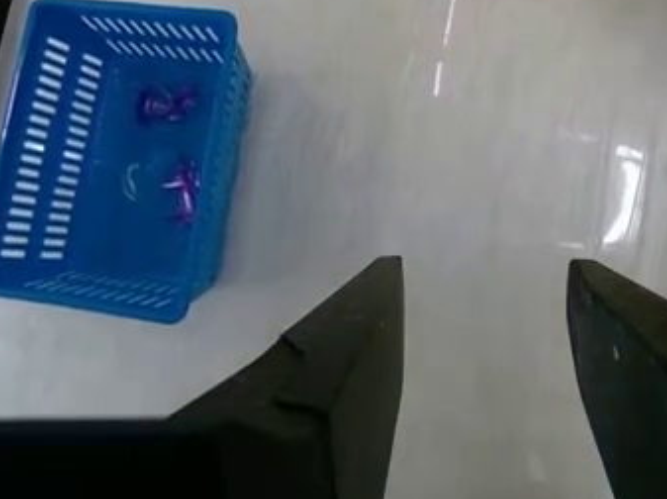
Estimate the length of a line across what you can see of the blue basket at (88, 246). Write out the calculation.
Physical size ~ 15.0 cm
Opposite edges: (88, 307), (141, 5)
Size in pixels = sqrt((141 - 88)**2 + (307 - 5)**2) = 307 px
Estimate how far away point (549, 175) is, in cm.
34.2
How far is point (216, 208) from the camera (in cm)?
32.7
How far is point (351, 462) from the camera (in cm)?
6.8
